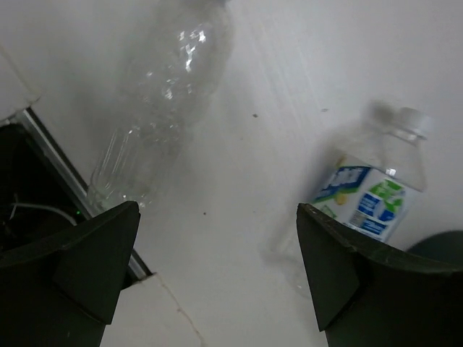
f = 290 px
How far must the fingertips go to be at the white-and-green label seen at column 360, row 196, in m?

Roughly 0.148m.

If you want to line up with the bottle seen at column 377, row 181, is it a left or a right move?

Right.

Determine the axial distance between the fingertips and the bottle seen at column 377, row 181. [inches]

Roughly 2.5in.

